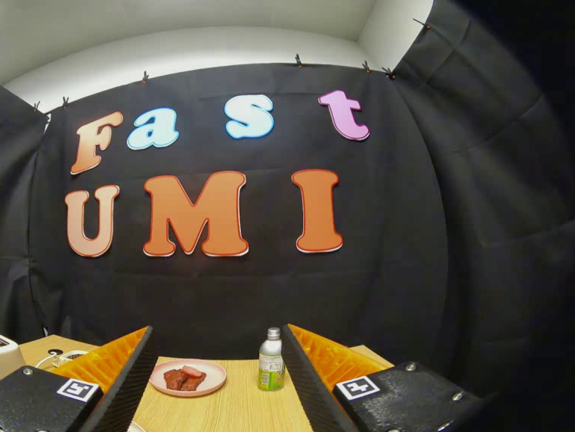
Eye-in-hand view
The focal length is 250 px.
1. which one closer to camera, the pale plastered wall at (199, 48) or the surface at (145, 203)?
The surface at (145, 203).
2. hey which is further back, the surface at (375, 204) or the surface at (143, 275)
The surface at (375, 204).
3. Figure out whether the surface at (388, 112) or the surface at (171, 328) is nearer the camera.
The surface at (171, 328).
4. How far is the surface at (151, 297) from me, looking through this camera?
712 mm.
